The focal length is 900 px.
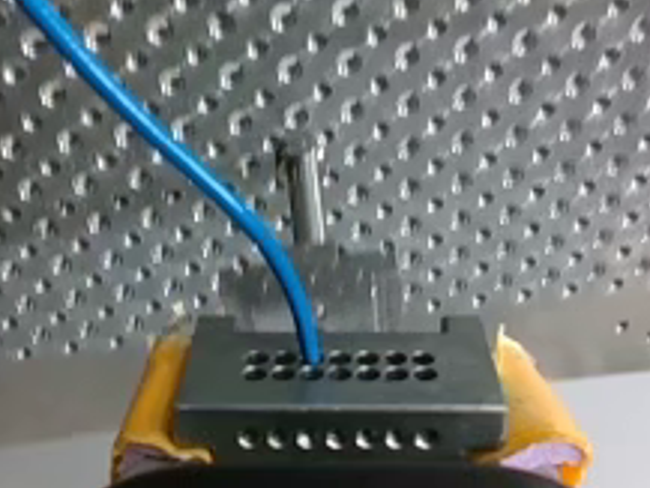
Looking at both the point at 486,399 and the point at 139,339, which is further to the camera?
the point at 139,339

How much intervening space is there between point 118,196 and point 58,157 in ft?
0.094

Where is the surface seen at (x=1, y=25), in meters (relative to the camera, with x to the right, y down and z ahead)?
(-0.102, -0.069, 0.287)

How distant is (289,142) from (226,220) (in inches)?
1.72

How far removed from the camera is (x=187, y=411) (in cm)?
11.0

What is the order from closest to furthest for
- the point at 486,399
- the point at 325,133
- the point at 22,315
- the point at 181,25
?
the point at 486,399 → the point at 181,25 → the point at 325,133 → the point at 22,315

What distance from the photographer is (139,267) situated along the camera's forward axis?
0.366 meters

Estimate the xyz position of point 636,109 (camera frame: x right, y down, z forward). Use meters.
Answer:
(0.114, -0.050, 0.332)

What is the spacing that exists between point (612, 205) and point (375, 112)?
4.40 inches

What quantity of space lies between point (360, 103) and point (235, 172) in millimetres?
54

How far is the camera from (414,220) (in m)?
0.362

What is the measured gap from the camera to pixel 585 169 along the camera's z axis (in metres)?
0.350

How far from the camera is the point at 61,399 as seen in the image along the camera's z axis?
421 mm

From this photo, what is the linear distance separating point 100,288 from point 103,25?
0.404 feet

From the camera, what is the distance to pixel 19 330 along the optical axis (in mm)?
386

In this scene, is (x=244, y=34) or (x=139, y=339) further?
(x=139, y=339)

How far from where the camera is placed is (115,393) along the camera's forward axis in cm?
42.3

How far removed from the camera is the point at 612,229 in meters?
0.375

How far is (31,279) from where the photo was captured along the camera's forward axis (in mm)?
366

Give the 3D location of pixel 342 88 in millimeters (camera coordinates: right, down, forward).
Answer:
(6, -54, 314)

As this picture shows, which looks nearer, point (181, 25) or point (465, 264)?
point (181, 25)

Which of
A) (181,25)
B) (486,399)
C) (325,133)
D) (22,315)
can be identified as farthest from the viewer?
(22,315)

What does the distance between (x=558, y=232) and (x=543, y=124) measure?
0.193 ft
